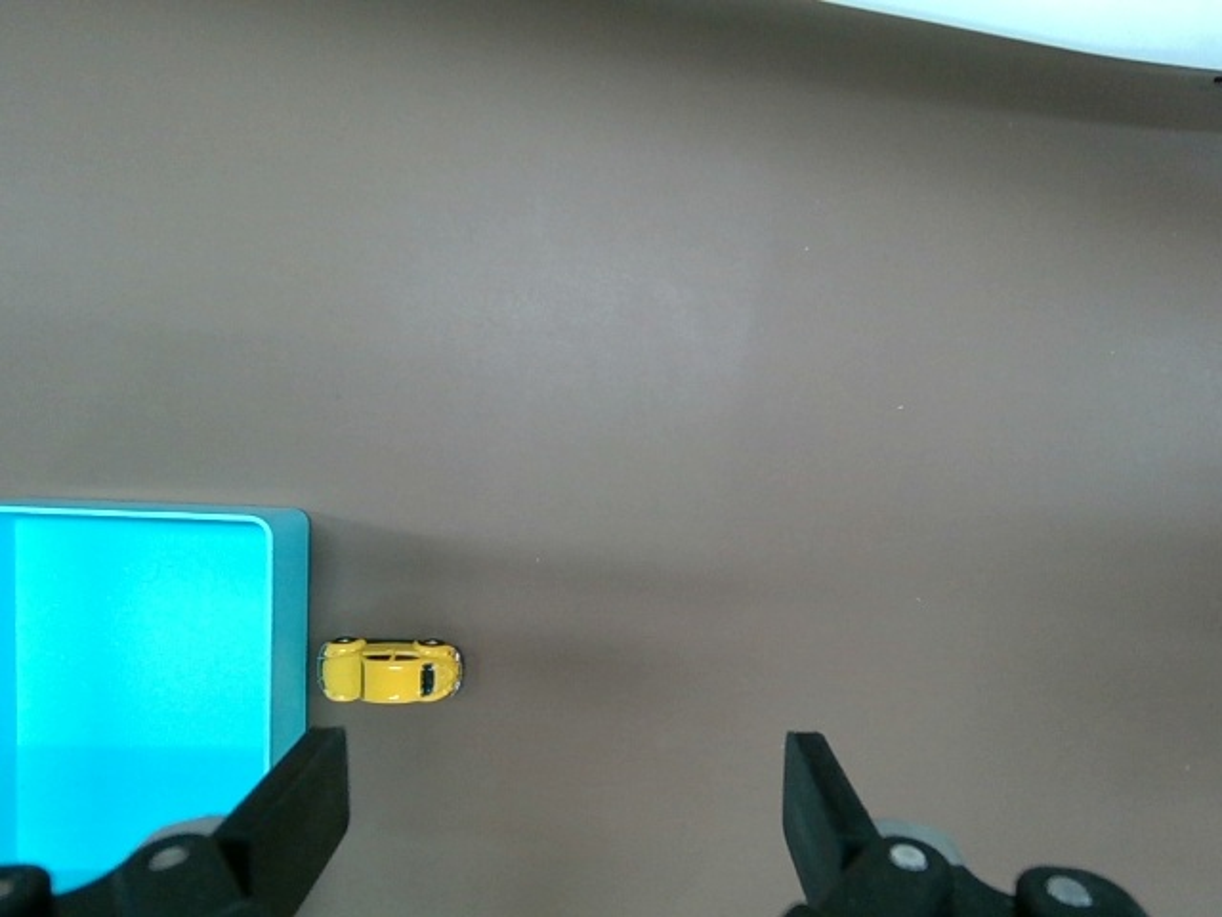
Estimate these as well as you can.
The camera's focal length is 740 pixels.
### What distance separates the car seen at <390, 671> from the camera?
57.8 cm

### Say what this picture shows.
A small yellow toy car sits beside a bright blue open container on a plain grey-brown surface, with black gripper fingers at the bottom edge.

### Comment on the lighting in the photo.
Fairly dim and uneven, with soft shadows

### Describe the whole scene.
The view looks down on a mostly bare grey-brown surface, with a bright blue open container at the lower left and a yellow toy car just to its right. Two black gripper fingers reach in from the bottom edge. Part of a white object shows in the top right corner.

